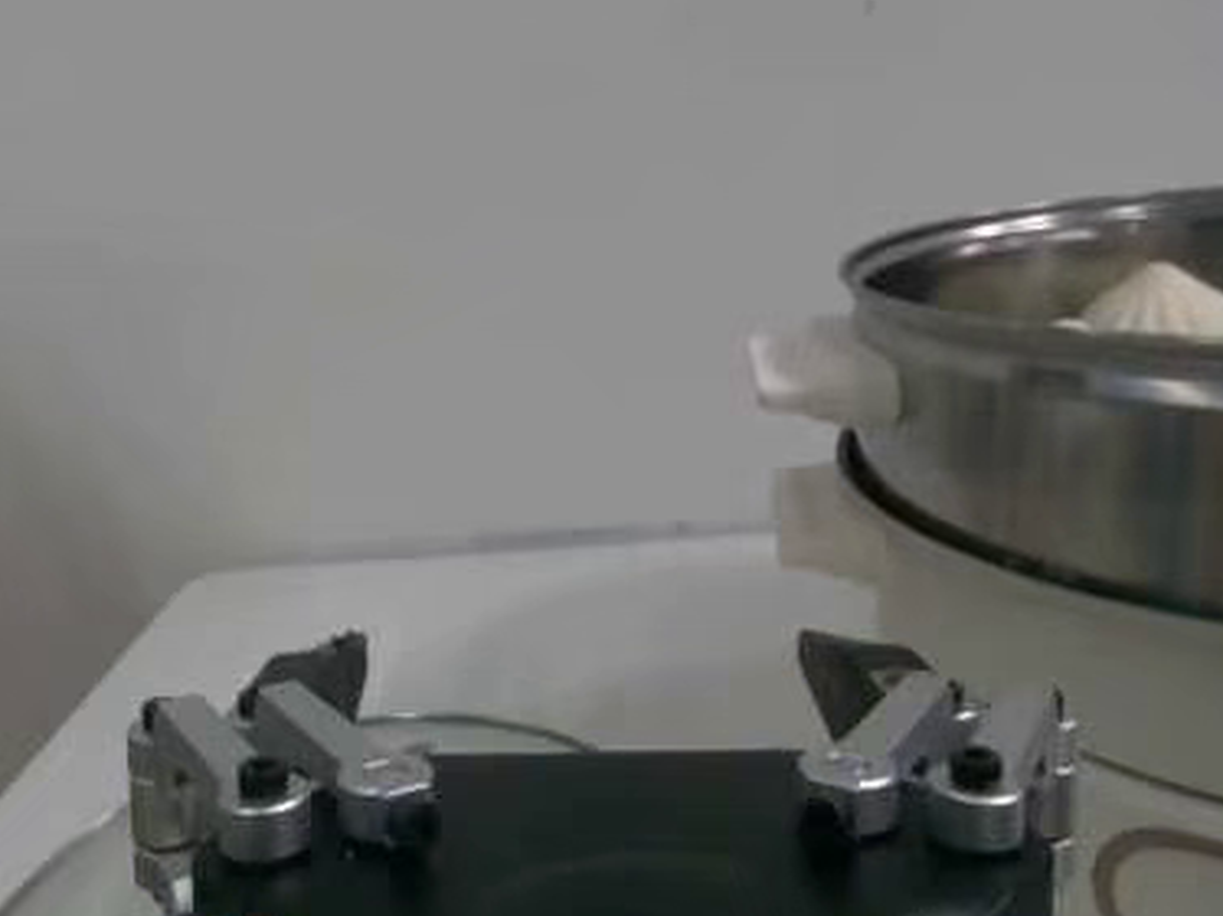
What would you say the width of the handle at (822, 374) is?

1.8in.

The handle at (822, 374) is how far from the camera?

13.8in.

